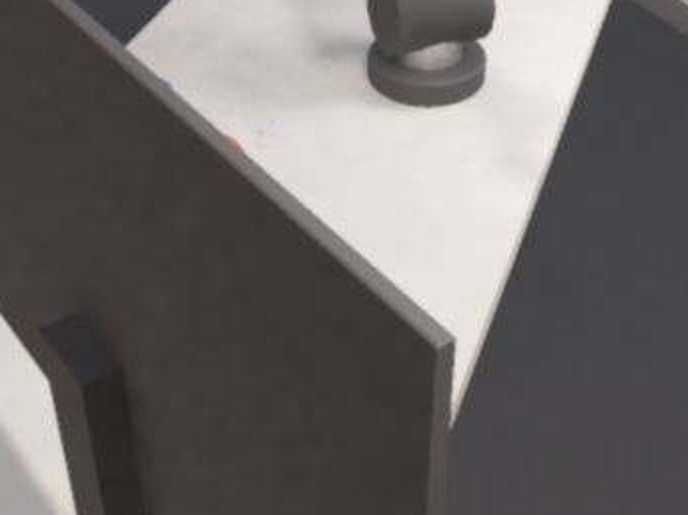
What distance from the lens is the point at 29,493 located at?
0.952 m

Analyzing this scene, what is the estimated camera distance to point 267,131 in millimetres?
1329

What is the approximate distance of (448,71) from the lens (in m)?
1.366

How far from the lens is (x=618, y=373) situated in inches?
84.28

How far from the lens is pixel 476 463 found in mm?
1986

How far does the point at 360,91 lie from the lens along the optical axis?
139.9 centimetres

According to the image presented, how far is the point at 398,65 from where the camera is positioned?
1.376m

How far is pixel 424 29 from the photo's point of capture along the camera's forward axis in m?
1.312

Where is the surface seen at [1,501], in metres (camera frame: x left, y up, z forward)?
(0.264, -0.188, 0.946)

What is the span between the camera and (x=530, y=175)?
4.170 feet
